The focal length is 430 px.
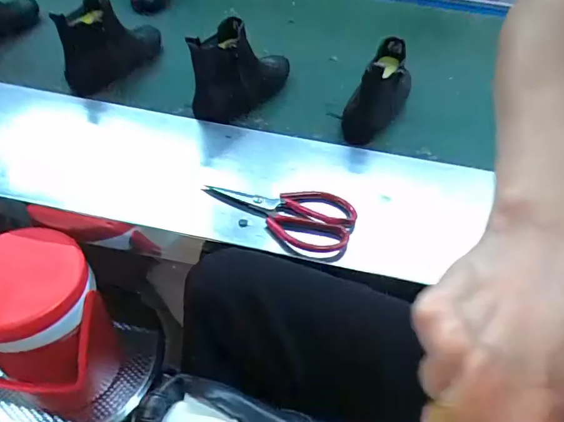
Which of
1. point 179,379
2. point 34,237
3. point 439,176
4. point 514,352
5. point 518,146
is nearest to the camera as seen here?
point 514,352

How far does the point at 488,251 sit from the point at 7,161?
687 mm

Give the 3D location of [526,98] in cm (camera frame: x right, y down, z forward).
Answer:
(13.7, -6.3, 24.3)

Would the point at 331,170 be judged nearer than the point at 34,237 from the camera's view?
No

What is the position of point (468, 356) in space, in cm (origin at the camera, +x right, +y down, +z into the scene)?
(7.6, 5.9, 17.5)

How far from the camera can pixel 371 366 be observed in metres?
0.493

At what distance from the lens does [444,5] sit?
1215 millimetres

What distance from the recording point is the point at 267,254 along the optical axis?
491 mm

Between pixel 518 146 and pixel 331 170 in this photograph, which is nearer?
pixel 518 146

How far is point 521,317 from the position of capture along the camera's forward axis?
0.581ft

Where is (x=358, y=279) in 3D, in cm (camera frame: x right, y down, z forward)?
(8.6, 7.7, 48.6)

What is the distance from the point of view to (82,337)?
1.717ft

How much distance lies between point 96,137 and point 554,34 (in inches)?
24.14

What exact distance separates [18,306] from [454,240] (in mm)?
609

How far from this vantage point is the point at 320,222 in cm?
53.4

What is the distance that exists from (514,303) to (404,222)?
0.522m

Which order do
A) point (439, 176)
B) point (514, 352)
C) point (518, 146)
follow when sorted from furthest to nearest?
point (439, 176) → point (518, 146) → point (514, 352)

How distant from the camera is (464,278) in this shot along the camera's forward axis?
0.648 feet

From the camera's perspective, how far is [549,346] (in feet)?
0.553

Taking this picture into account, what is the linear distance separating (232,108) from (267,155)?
0.416ft

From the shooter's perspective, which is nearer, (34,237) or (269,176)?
(34,237)

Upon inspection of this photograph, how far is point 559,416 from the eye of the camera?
0.157 m

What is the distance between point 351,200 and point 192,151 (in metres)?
0.258
